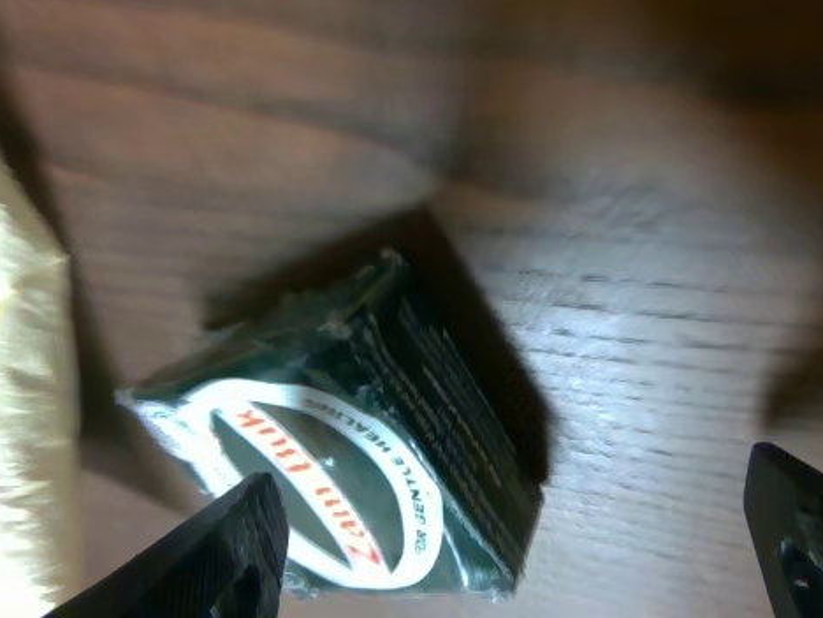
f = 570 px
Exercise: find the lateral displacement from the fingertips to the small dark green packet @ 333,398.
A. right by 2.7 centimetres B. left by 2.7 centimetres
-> B
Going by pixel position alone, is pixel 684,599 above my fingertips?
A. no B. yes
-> A
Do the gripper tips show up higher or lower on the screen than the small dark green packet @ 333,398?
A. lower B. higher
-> A
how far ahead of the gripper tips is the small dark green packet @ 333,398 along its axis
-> 0.7 centimetres
